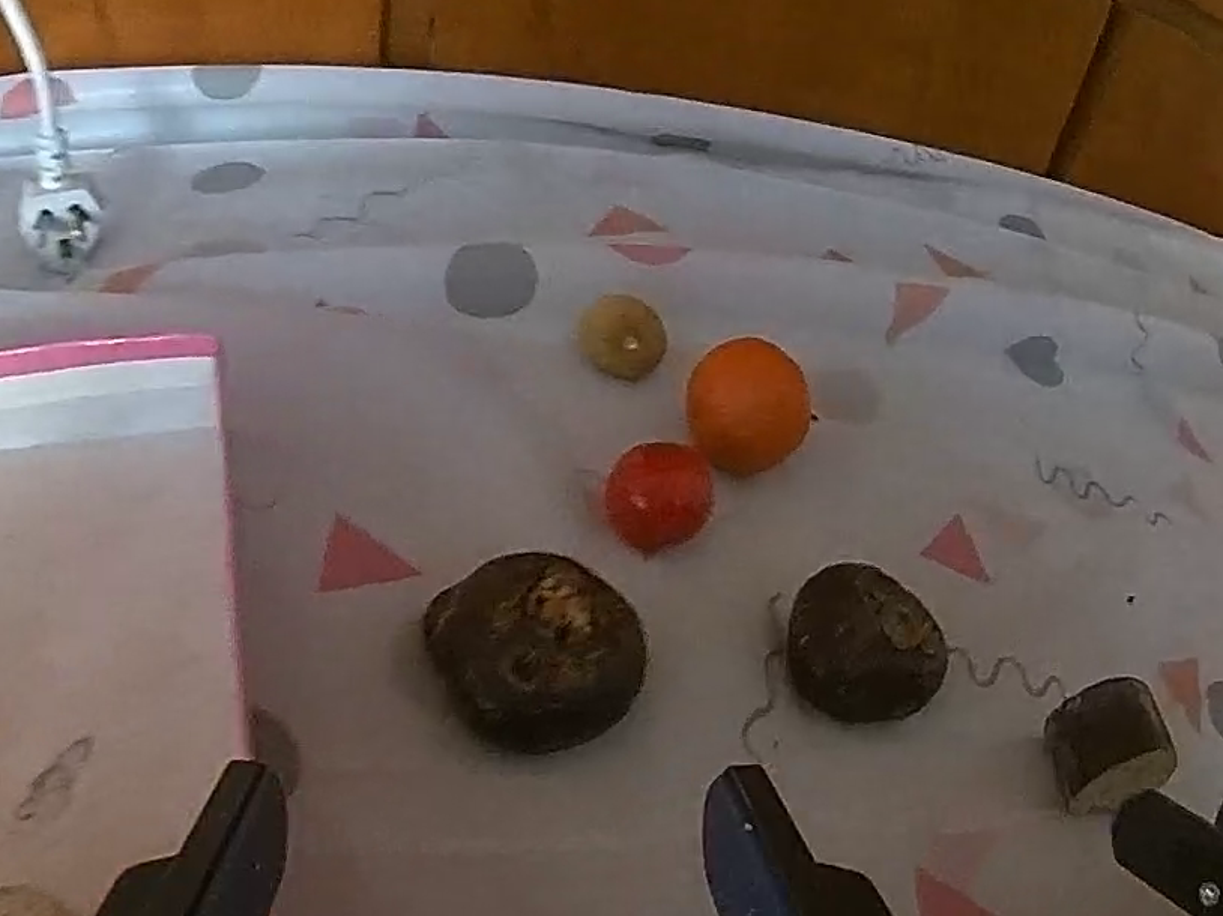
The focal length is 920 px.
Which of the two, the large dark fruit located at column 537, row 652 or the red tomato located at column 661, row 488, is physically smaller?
the red tomato
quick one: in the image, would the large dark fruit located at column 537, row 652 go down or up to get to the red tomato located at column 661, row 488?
up
